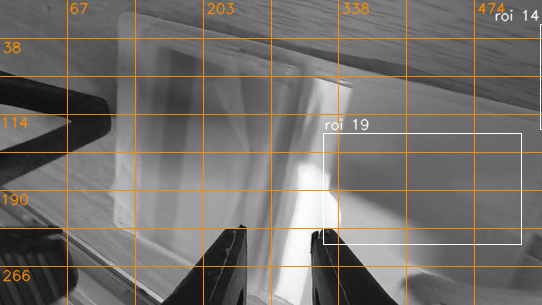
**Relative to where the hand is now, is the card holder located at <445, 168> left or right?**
right

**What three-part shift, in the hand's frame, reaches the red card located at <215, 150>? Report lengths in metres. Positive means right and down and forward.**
[-0.024, -0.002, 0.046]

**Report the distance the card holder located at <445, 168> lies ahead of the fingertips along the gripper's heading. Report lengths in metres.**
0.018

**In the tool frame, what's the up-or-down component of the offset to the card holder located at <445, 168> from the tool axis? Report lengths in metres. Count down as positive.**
-0.013

